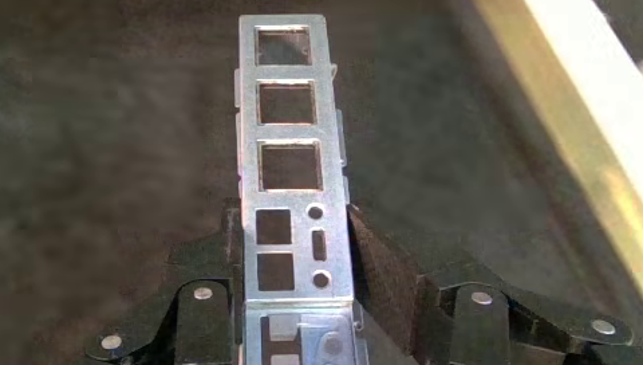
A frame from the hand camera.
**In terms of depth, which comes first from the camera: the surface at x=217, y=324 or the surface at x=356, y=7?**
the surface at x=217, y=324

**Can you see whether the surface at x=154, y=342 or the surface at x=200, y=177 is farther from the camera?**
the surface at x=200, y=177

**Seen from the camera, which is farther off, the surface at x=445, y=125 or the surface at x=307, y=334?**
the surface at x=445, y=125

